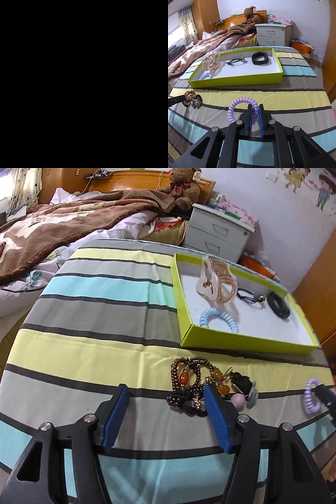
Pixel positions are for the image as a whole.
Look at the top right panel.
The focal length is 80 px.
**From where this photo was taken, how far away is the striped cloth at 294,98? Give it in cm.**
about 14.8 cm

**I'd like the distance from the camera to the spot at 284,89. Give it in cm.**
about 16.7 cm

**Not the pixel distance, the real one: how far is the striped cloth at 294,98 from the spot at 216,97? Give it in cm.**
about 17.7 cm

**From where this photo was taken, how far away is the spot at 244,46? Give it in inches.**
about 34.8 in

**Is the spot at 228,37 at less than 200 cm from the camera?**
yes

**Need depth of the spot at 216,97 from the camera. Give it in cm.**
about 17.7 cm

